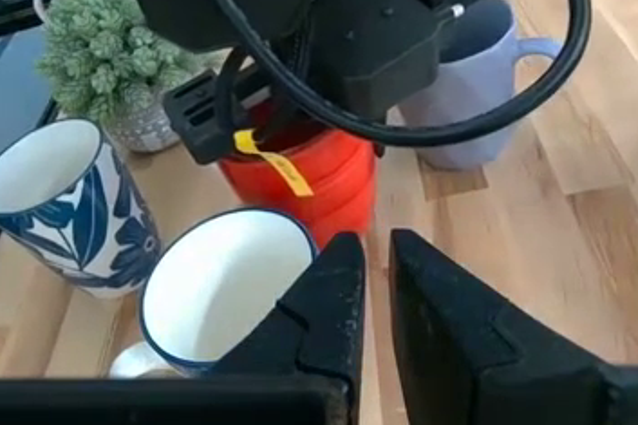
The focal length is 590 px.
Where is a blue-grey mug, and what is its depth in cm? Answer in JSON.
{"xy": [69, 216], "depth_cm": 35.0}
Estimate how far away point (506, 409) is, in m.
0.054
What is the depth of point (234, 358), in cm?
6.1
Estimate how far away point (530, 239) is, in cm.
36.1
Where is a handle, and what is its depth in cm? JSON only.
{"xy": [138, 362], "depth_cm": 25.8}
